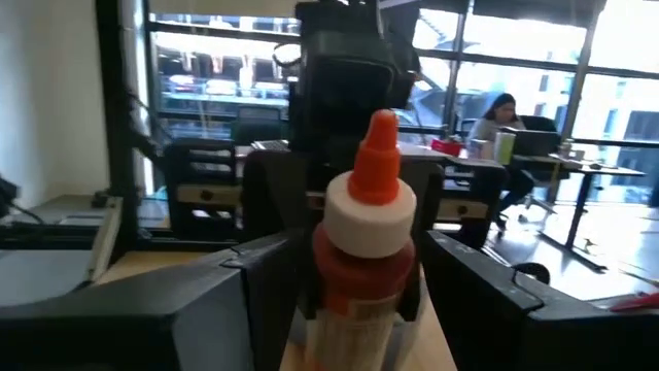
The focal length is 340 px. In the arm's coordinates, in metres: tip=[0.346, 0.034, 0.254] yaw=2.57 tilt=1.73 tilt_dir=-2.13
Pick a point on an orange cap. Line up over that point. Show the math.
Orange cap: pixel (374, 178)
Going straight down, the gripper lands at: (361, 329)
Gap right in the image ≈ -0.001 m
Gap up in the image ≈ -0.011 m (measured in the arm's xy plane; from this camera angle, the point appears above the landing spot)
Image right, in the arm's axes = (cos(yaw), sin(yaw)) = (cos(2.57), sin(2.57)) = (-0.841, 0.541)
Image up, in the arm's axes = (-sin(yaw), cos(yaw)) = (-0.541, -0.841)
Move = gap right * image right + gap up * image up = -0.001 * (-0.841, 0.541) + (-0.011) * (-0.541, -0.841) = (0.007, 0.009) m
Goal = tip + move = (0.346, 0.034) + (0.007, 0.009) = (0.353, 0.043) m
Length of the move = sqrt(0.007^2 + 0.009^2) = 0.011 m
Lined up to begin with (within 0.02 m)? 0.011 < 0.02, so yes
